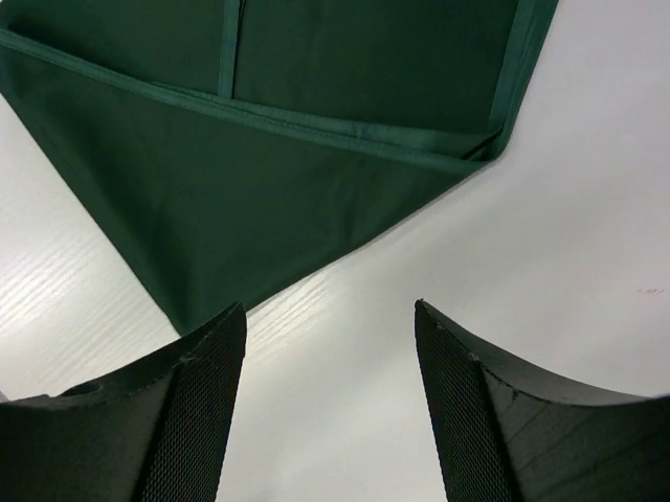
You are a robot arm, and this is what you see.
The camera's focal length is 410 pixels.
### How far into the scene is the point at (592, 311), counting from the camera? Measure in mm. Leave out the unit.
253

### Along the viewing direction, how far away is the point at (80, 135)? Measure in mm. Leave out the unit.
247

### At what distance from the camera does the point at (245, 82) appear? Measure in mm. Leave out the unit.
234

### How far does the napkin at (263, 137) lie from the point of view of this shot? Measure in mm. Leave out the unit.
239

